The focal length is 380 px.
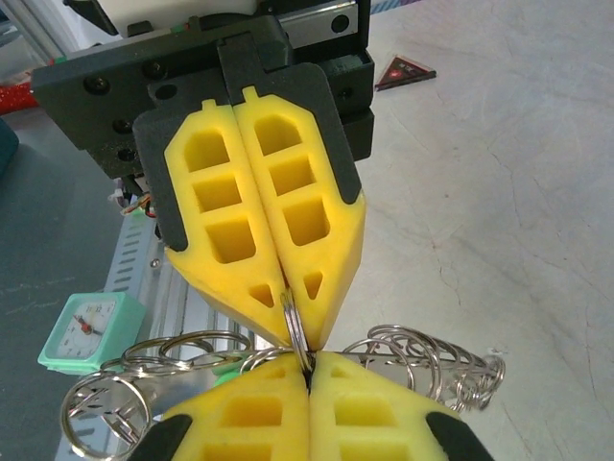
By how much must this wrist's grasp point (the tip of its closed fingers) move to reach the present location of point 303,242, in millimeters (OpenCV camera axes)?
(-1, -32, 7)

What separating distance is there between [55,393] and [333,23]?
1.117 ft

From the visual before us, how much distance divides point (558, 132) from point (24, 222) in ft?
1.917

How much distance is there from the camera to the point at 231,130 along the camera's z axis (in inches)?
3.73

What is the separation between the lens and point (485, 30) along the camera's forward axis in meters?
0.461

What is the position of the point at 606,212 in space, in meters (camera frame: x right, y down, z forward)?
(0.227, -0.014, 0.279)

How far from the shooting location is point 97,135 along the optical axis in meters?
0.116

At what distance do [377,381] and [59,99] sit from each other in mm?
110

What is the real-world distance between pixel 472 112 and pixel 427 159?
0.257 feet

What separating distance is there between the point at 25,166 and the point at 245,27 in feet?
1.872

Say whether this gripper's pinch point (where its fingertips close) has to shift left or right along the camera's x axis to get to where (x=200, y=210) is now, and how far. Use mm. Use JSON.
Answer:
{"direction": "left", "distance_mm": 26}

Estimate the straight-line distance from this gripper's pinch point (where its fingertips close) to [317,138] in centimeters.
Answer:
5.8

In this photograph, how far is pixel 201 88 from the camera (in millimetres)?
104

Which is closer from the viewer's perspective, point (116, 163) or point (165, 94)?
point (165, 94)

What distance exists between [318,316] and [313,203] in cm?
2.7

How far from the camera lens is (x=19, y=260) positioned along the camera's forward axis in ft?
1.346

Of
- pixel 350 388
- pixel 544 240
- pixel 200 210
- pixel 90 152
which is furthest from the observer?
pixel 544 240

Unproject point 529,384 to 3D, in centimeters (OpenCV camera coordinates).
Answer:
(13.7, 9.2, 22.5)

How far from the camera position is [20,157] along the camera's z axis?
55.3 cm

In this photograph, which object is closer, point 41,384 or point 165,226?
point 165,226

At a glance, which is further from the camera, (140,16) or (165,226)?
(140,16)

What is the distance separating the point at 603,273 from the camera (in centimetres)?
25.3

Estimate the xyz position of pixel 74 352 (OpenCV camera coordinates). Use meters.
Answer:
(-0.177, 0.094, 0.290)

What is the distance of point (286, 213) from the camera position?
92 mm

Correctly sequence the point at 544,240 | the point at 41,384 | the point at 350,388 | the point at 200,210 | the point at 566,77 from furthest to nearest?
the point at 566,77 > the point at 41,384 > the point at 544,240 > the point at 200,210 > the point at 350,388

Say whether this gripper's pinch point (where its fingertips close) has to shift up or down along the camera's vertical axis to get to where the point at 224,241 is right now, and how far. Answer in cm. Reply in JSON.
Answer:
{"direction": "up", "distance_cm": 3.3}

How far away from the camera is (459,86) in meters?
0.408
